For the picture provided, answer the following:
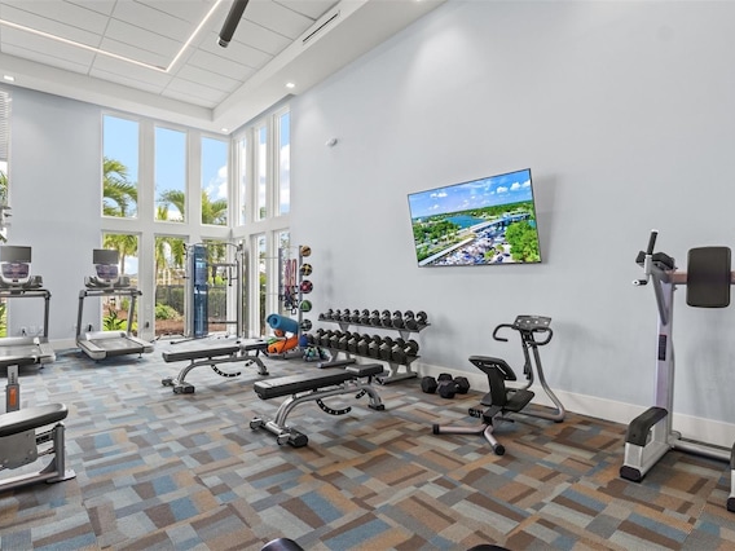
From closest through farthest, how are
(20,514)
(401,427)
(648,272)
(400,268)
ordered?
(20,514) → (648,272) → (401,427) → (400,268)

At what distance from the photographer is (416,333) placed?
16.2ft

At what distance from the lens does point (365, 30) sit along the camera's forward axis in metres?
5.27

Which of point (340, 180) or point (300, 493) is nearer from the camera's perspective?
point (300, 493)

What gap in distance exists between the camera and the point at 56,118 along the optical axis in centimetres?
724

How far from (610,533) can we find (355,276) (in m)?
4.32

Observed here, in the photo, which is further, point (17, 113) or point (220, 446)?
point (17, 113)

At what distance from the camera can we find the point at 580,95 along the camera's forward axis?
3.59 meters

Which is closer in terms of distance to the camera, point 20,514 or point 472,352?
point 20,514

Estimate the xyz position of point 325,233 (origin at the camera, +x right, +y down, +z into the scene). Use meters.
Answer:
(-0.63, -0.63, 6.45)

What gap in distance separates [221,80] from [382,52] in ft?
10.4

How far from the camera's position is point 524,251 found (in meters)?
3.86

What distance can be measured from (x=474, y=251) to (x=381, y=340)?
144 centimetres

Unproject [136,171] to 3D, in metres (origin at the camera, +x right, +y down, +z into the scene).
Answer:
(-4.34, -1.96, 8.11)

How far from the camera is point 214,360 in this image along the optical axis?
15.6ft

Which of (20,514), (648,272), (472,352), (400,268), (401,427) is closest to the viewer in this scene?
(20,514)

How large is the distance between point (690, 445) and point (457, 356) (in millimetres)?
2141

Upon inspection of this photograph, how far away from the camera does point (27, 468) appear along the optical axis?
8.50ft

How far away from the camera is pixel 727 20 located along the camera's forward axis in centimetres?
288

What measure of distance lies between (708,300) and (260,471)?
9.02 ft

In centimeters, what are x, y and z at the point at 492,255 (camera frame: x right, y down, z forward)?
(118, -19, 411)

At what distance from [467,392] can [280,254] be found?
151 inches

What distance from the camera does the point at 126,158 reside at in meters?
8.04
